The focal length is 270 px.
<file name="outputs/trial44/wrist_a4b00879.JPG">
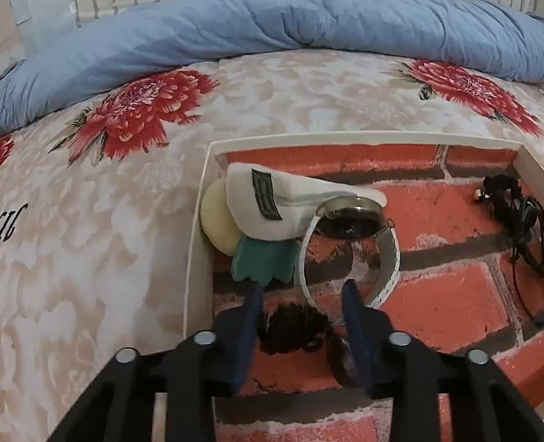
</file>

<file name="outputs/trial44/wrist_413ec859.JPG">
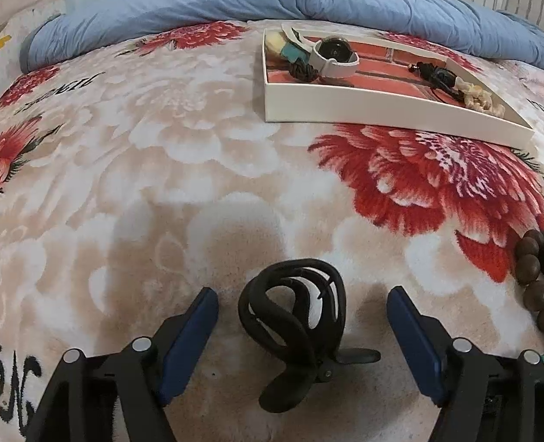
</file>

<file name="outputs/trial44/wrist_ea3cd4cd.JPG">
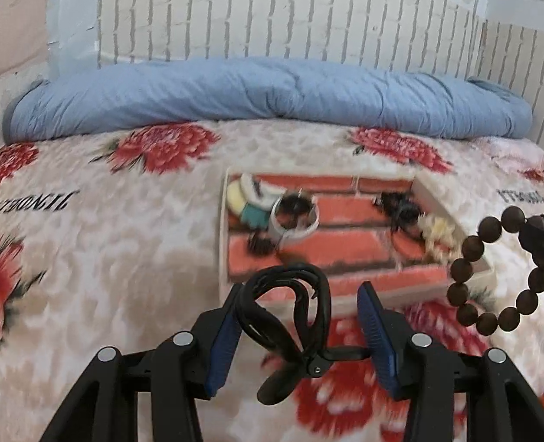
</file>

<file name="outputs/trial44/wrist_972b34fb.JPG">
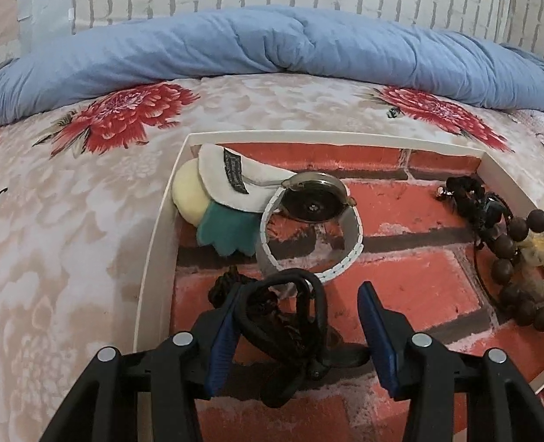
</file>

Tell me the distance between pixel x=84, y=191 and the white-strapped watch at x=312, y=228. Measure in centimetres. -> 21.3 centimetres
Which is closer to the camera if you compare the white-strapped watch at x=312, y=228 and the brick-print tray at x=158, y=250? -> the brick-print tray
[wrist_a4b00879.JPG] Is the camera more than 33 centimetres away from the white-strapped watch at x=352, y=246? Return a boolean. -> false
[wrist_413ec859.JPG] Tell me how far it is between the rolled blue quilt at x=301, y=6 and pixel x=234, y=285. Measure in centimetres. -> 72.7 centimetres
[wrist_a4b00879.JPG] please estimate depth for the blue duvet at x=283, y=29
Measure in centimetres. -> 39.6 centimetres
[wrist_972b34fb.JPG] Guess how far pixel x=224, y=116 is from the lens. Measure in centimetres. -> 32.1 centimetres
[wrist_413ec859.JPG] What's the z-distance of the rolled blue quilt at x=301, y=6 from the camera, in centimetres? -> 53.6 centimetres
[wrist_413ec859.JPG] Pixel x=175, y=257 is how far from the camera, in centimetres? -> 12.9 centimetres
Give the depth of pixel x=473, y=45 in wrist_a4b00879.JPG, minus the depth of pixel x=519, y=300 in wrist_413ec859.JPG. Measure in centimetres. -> 25.2 centimetres
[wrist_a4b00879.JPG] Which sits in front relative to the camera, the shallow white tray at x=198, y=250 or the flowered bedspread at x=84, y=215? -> the shallow white tray
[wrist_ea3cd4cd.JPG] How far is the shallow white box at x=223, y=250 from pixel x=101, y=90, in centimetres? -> 66.5 centimetres
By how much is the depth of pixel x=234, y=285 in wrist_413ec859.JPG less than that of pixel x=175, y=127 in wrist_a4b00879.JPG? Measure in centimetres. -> 17.5 centimetres
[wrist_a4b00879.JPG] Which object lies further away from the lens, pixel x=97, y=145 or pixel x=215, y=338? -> pixel x=97, y=145
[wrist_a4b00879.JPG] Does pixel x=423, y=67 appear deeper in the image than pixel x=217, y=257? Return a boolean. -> true
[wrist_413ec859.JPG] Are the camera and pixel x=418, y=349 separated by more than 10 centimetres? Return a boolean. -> false
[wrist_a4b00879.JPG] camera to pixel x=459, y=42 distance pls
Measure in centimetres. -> 36.2 centimetres
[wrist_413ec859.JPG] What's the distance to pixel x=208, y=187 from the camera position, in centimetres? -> 16.0 centimetres
